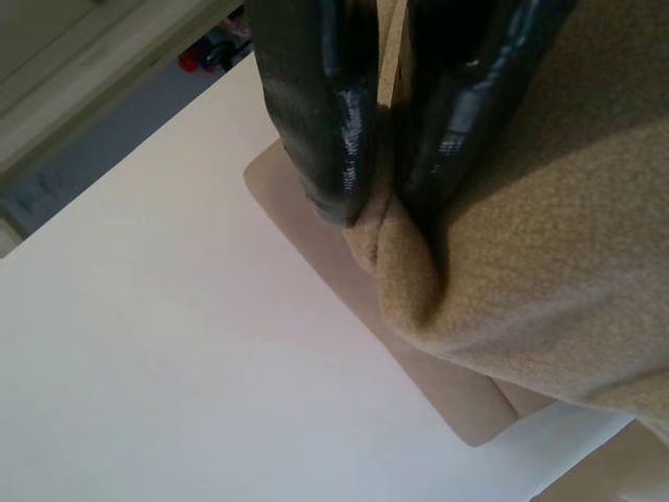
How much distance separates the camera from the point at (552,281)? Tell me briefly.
7.0 cm.
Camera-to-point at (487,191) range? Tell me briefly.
Around 7.3 cm.
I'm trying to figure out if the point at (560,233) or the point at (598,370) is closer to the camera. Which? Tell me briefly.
The point at (560,233) is in front.
